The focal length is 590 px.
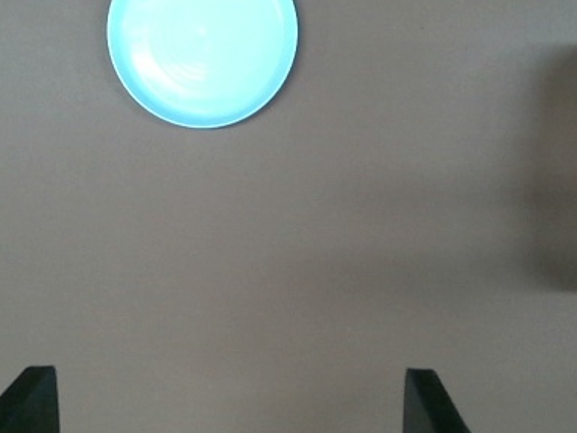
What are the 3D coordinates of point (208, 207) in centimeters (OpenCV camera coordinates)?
(-8.2, -1.0, 60.4)

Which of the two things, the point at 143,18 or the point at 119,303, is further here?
the point at 119,303

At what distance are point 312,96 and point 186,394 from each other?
341mm

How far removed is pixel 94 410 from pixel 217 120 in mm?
338

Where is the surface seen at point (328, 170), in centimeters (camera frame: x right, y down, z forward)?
(4.1, -4.7, 60.3)

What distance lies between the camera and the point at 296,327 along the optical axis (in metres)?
0.629

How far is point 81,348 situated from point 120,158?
0.207m

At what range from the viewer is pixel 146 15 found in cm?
56.4

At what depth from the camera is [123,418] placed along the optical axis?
2.096ft

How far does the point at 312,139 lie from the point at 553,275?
29.2 centimetres

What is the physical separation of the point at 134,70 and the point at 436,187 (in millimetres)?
327

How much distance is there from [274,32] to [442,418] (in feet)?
1.635

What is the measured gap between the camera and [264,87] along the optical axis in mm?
577

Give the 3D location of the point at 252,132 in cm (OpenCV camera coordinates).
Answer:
(-3.6, -8.5, 59.3)

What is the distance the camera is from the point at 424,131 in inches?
23.60

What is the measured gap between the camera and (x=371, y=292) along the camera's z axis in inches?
24.62

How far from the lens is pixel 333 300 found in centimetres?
62.5

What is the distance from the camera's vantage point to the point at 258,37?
22.53 inches

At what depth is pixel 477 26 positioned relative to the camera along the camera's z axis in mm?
584

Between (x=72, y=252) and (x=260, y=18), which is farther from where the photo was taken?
(x=72, y=252)

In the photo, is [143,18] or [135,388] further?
[135,388]
